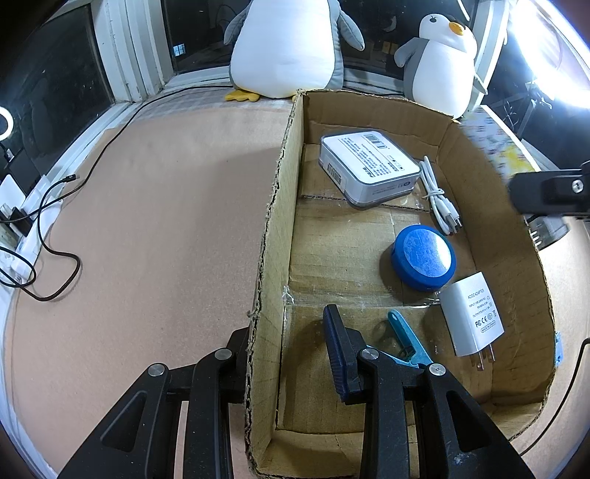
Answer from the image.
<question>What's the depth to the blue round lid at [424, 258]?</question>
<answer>13.5 centimeters</answer>
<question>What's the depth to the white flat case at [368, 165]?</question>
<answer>15.8 centimeters</answer>
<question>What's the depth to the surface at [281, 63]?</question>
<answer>23.0 centimeters</answer>
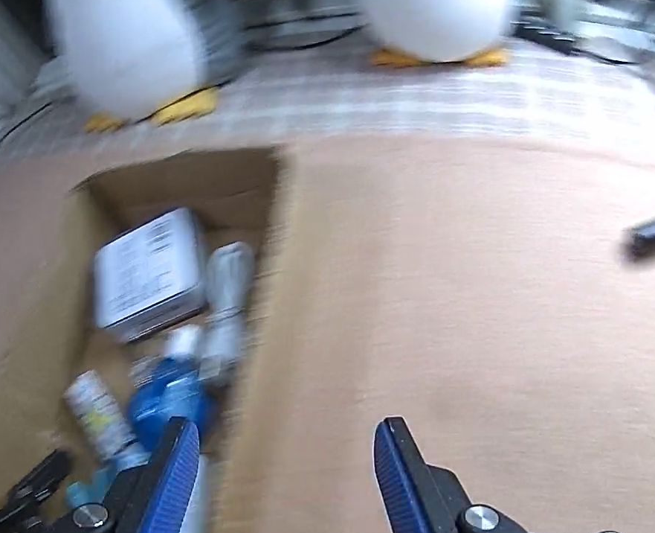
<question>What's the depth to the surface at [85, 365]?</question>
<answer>27.6 centimeters</answer>
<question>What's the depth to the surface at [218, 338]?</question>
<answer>23.7 centimeters</answer>
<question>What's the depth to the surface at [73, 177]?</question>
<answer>39.6 centimeters</answer>
